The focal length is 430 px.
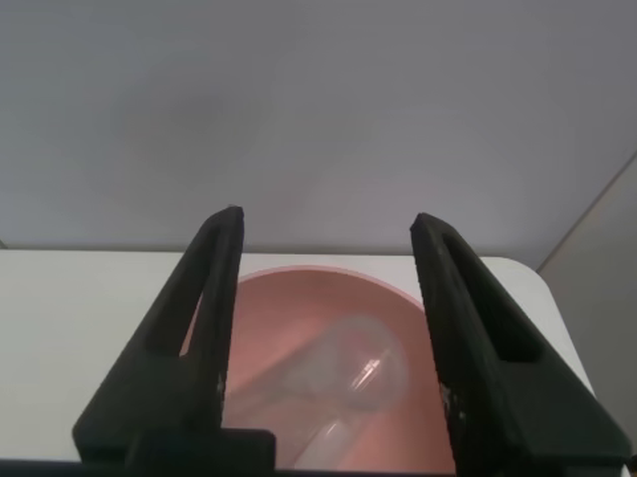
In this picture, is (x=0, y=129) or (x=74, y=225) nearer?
(x=0, y=129)

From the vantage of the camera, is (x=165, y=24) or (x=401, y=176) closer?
(x=165, y=24)

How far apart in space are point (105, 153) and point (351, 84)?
13.9 cm

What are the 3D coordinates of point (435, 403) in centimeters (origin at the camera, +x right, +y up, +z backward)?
(5.6, -7.9, -20.8)

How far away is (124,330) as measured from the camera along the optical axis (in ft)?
0.855

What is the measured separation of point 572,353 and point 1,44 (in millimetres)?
354

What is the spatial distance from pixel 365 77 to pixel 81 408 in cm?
23.1

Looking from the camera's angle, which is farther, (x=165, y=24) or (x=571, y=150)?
(x=571, y=150)

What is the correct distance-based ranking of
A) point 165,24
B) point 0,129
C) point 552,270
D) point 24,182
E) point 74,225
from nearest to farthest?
point 165,24, point 0,129, point 24,182, point 74,225, point 552,270

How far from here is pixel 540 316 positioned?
295 mm

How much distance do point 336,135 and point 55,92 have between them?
14.2 centimetres

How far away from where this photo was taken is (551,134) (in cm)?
23.7

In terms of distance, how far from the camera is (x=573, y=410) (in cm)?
7.8

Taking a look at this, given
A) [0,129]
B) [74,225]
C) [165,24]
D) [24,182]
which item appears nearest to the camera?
[165,24]

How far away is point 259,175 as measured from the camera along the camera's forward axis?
25.1 centimetres

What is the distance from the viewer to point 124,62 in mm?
192

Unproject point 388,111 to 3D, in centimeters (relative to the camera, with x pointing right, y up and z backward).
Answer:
(3.5, 6.4, -22.1)

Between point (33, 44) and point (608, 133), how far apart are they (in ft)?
0.941

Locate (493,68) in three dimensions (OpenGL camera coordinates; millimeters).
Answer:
(81, 79, -205)

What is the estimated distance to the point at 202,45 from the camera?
189 millimetres

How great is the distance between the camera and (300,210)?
275mm

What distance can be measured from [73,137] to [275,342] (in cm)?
15.4

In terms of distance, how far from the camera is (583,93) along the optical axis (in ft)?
0.715
